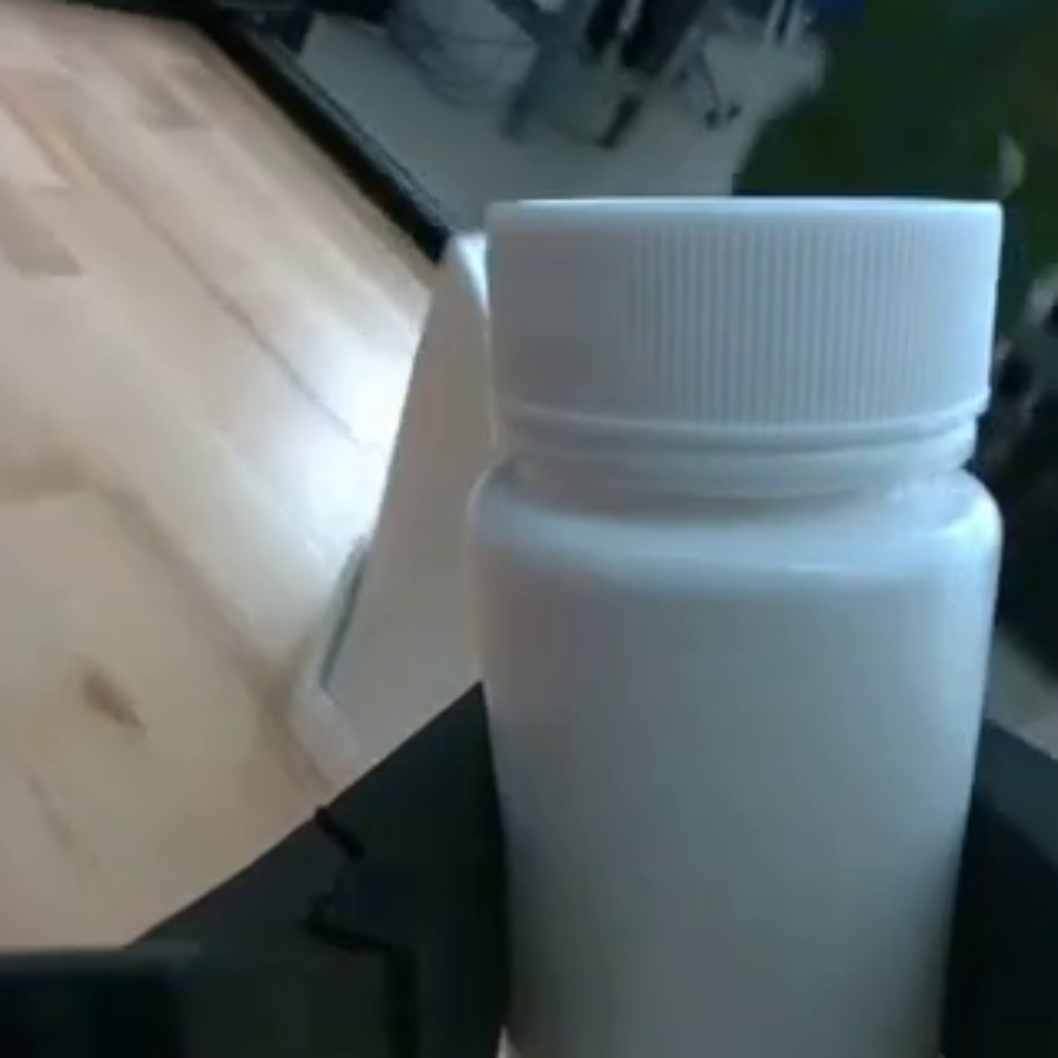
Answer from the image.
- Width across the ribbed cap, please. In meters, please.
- 0.015 m
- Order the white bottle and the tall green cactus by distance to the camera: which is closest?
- the white bottle
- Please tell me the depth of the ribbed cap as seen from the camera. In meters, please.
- 0.065 m
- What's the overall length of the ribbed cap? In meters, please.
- 0.034 m
